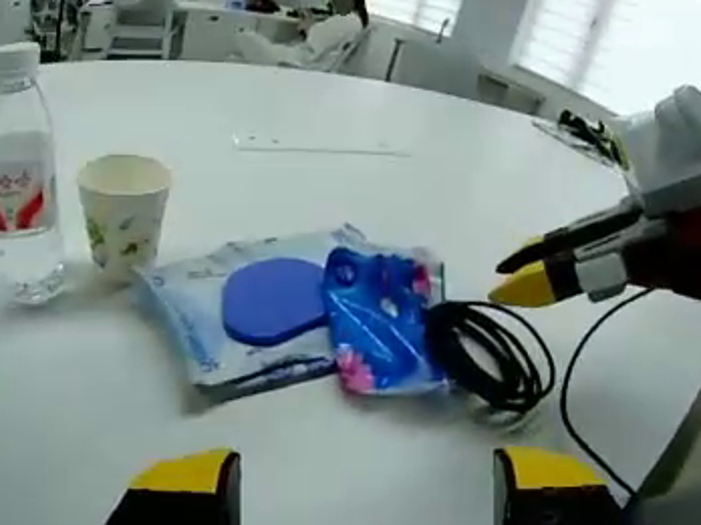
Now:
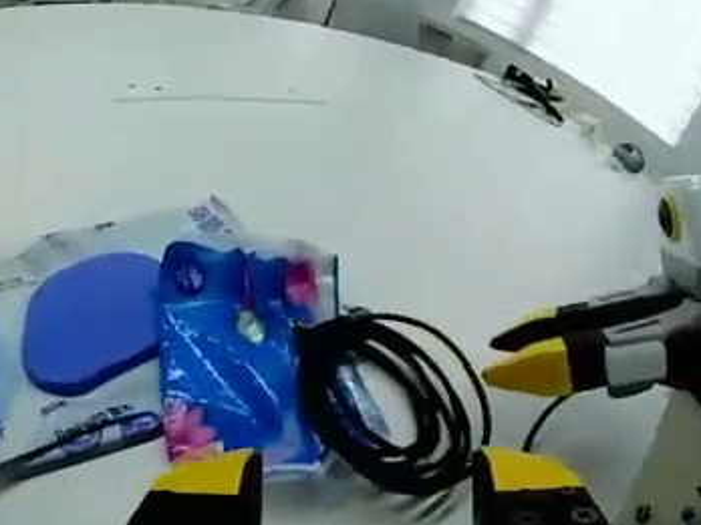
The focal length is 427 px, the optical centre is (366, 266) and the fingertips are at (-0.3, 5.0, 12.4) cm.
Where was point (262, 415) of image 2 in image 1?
[402, 359]
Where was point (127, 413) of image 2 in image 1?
[308, 357]
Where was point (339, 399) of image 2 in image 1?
[456, 349]
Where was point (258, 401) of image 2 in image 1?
[400, 350]
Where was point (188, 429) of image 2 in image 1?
[354, 366]
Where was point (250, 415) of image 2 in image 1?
[393, 359]
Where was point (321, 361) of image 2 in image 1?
[440, 324]
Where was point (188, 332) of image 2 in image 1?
[348, 307]
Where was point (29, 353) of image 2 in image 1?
[228, 317]
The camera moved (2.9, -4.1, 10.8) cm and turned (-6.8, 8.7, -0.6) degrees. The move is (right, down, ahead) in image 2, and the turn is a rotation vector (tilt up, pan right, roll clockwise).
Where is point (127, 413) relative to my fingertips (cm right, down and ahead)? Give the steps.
Match in image 1: (308, 357)
Lens distortion: too large to triangulate
Depth by eye ≈ 16.5 cm
Right of the camera ≈ -11.0 cm
Down from the camera ≈ 6.8 cm
Offset = (right, down, depth) - fingertips = (-11.0, 6.8, 16.5) - (-0.3, 5.0, 12.4) = (-10.7, 1.8, 4.1) cm
Would closing now pinch that exact spot? no
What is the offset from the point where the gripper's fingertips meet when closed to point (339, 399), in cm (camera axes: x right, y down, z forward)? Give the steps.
Match in image 1: (456, 349)
Lens distortion: small
Corrected for the turn = (456, 349) rotated by (6.8, -8.7, 0.6) degrees = (388, 297)
Disparity in y = 297 - 399 = -102 px
Pixels from centre = 297 - 266 = 31 px
Depth = (focal length * move down - pixels from centre * move ahead) / disparity = (427 * (-4.1) - 31 * 10.8) / (-102) = (-1750.7 - 334.8) / (-102) = -2085.5 / (-102) = 20.4 cm
Right of the camera ≈ -1.4 cm
Down from the camera ≈ 6.6 cm
Offset = (right, down, depth) - fingertips = (-1.4, 6.6, 20.4) - (-0.3, 5.0, 12.4) = (-1.1, 1.6, 8.0) cm
Would closing now pinch that exact spot? no
